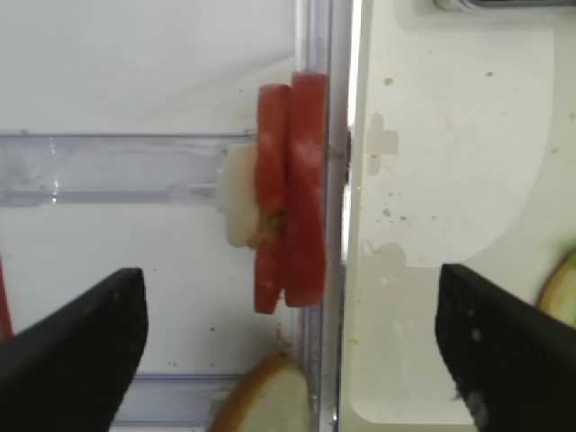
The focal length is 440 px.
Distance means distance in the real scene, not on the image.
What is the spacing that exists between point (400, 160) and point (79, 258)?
17.3 cm

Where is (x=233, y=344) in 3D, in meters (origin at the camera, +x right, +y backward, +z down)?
(-0.031, -0.247, 0.083)

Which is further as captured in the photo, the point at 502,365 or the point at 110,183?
the point at 110,183

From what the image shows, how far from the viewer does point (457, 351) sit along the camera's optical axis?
10.8 cm

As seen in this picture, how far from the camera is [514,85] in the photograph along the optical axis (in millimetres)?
202

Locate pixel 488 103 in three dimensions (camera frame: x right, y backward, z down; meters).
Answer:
(0.092, -0.205, -0.042)

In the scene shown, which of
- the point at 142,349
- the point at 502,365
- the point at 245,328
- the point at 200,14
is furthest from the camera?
the point at 245,328

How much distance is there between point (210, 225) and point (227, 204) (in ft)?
0.228

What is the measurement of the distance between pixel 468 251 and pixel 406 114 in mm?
78

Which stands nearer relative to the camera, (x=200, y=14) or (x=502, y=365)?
(x=502, y=365)

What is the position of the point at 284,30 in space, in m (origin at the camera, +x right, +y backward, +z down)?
(-0.002, -0.199, -0.074)

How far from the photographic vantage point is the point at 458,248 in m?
0.225

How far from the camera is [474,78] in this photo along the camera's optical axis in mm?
202

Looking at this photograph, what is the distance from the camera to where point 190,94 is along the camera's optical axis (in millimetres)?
208

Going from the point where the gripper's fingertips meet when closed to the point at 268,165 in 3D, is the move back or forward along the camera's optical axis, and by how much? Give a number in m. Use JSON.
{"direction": "forward", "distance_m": 0.035}

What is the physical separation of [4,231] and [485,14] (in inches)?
10.05

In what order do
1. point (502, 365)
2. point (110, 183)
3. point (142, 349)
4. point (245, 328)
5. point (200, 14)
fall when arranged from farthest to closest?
point (245, 328) → point (110, 183) → point (200, 14) → point (142, 349) → point (502, 365)

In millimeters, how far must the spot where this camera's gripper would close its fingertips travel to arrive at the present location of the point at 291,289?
46

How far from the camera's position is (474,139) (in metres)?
0.210

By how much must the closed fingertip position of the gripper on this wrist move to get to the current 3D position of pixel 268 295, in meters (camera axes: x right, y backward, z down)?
(-0.009, -0.052, 0.012)

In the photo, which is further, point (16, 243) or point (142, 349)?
point (16, 243)

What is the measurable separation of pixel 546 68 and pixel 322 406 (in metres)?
0.207

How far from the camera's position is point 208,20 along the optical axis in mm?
198

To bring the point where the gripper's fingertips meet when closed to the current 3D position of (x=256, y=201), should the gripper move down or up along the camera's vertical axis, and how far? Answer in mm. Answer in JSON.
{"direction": "up", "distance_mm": 26}

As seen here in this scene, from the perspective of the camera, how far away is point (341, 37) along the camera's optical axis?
0.199 metres

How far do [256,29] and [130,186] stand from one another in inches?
3.87

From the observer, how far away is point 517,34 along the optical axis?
19.6 centimetres
